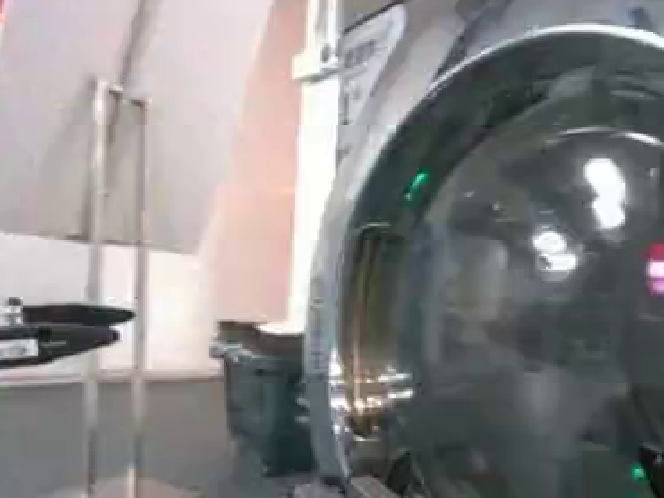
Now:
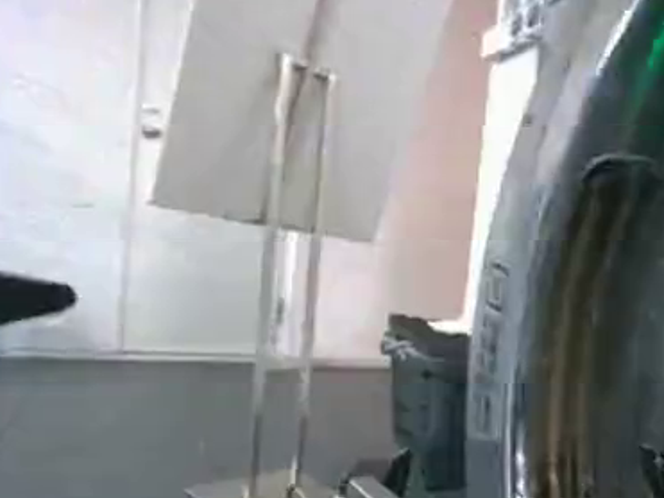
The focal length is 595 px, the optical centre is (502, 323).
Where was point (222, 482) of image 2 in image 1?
[56, 493]
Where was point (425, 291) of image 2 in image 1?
[250, 289]
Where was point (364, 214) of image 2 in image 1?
[188, 227]
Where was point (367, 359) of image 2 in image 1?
[192, 369]
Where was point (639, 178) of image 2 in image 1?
[386, 237]
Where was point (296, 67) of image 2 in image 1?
[111, 92]
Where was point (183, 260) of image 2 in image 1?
out of view
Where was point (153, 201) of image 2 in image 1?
out of view
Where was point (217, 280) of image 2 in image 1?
[5, 295]
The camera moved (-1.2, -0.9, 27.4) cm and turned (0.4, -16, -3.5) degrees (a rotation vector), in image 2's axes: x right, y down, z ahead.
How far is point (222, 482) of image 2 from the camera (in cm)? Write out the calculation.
Match in image 1: (56, 493)
Lens distortion: too large to triangulate
Depth ≈ 148.1 cm
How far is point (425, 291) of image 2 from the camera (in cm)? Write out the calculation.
Match in image 1: (250, 289)
Lens distortion: small
Corrected for the turn = (250, 289) rotated by (-0.4, 16, 3.5) degrees = (432, 286)
Parallax in x = 432 − 425 = 7 px, too small to triangulate
Depth ≈ 355.6 cm
